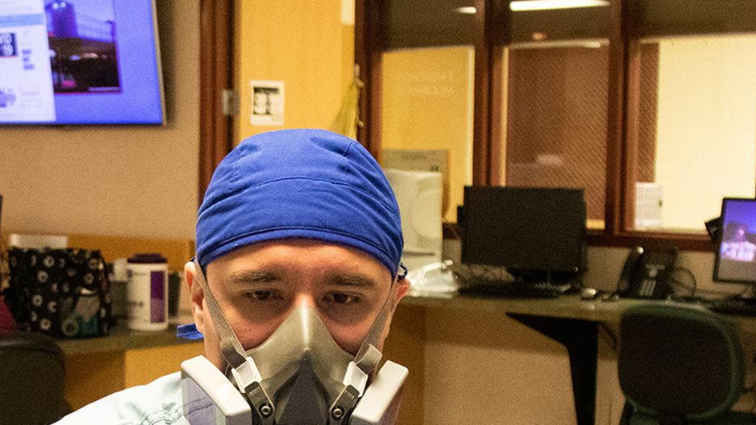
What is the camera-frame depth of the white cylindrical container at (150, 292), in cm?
550.8
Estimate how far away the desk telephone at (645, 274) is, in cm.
689.8
